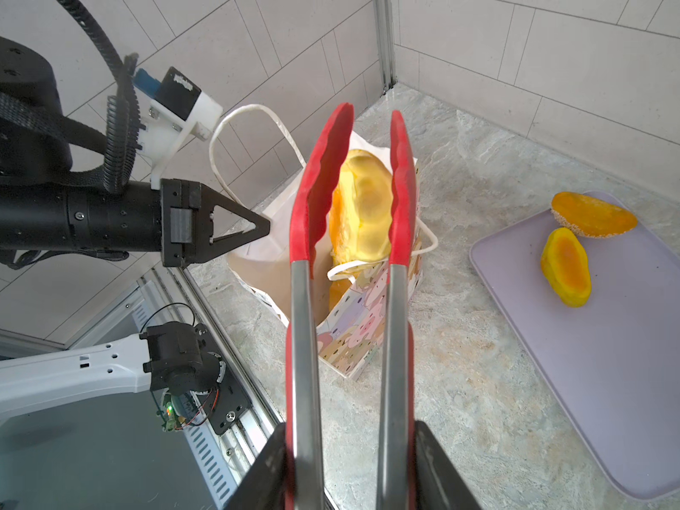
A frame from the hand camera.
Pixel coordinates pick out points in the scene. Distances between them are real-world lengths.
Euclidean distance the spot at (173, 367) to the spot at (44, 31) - 46.1cm
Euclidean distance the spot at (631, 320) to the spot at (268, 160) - 76.4cm
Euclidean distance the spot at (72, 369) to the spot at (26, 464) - 39.1cm
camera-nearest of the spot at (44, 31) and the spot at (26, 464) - the spot at (44, 31)
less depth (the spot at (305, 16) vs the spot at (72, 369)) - the spot at (72, 369)
